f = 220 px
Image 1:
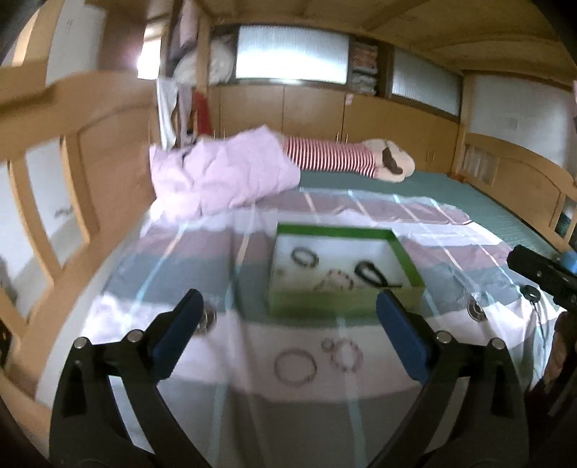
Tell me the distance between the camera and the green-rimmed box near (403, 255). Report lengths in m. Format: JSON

{"result_m": 0.430}

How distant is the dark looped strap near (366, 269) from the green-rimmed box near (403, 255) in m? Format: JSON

{"result_m": 0.088}

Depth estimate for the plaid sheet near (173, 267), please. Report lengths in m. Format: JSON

{"result_m": 0.441}

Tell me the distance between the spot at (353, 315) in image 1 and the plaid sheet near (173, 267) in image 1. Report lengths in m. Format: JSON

{"result_m": 0.383}

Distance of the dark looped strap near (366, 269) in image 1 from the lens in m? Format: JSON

{"result_m": 0.463}

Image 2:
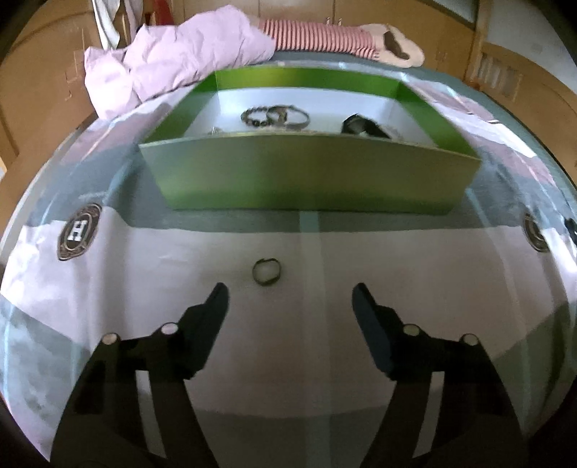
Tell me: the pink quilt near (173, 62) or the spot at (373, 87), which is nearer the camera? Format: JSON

{"result": "spot at (373, 87)"}

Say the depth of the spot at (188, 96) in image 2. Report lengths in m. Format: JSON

{"result_m": 0.186}

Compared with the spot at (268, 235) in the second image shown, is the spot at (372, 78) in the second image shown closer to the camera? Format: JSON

{"result": false}

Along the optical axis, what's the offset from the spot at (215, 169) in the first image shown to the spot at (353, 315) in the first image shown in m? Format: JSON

{"result_m": -0.324}

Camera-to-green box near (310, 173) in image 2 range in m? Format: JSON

{"result_m": 0.151}

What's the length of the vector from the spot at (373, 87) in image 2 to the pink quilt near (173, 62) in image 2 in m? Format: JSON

{"result_m": 0.448}

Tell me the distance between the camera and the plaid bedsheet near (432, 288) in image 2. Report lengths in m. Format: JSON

{"result_m": 0.140}

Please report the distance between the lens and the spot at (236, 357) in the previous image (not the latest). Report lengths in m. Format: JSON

{"result_m": 0.273}

